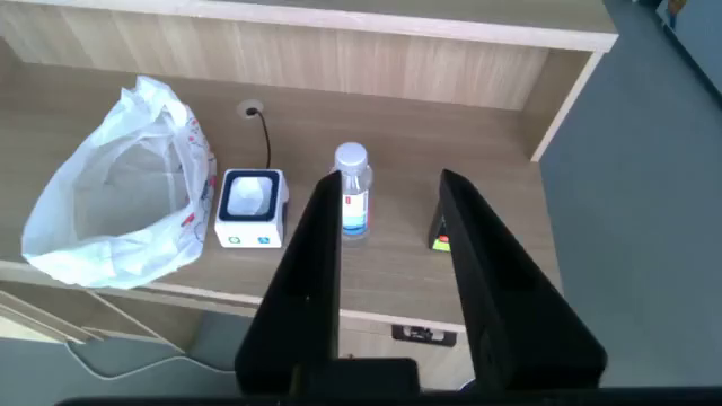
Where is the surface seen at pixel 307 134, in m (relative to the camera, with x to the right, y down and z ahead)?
(-0.088, -0.112, 0.640)

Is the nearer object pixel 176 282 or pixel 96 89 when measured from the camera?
pixel 176 282

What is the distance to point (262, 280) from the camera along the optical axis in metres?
0.492

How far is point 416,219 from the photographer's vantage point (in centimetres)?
55.2

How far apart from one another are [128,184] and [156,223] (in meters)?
0.141

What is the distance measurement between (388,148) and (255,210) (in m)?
0.251

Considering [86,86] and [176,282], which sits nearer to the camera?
[176,282]

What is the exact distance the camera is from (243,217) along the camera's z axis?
0.493 m

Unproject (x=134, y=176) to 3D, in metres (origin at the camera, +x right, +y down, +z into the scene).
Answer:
(-0.350, -0.034, 0.570)

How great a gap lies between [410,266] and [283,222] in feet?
0.637

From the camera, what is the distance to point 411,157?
0.619 m

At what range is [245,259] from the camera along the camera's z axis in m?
0.507

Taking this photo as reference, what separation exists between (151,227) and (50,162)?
27.6 cm

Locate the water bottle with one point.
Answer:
[354,197]

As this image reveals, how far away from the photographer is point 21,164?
58.4 centimetres

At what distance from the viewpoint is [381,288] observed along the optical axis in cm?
49.0

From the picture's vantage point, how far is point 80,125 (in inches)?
24.95
